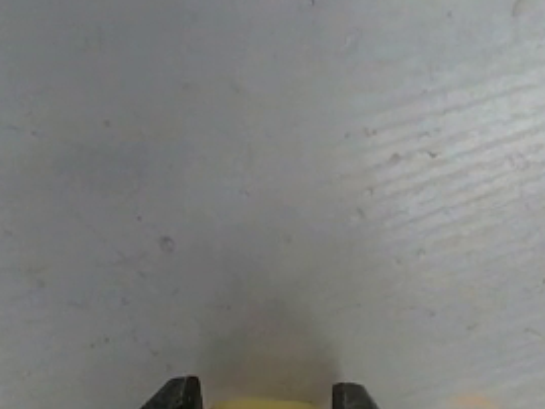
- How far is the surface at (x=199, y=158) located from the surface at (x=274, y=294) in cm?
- Roughly 2.9 cm.
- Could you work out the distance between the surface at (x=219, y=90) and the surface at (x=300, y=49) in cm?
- Roughly 1.5 cm.
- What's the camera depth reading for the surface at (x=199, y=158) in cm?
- Roughly 14.1 cm.
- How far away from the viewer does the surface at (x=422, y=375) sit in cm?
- Roughly 15.5 cm.
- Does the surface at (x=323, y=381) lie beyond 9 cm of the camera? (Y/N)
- Y.
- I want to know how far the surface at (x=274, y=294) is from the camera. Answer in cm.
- Roughly 14.9 cm.
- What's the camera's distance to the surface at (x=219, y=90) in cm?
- Roughly 13.7 cm.
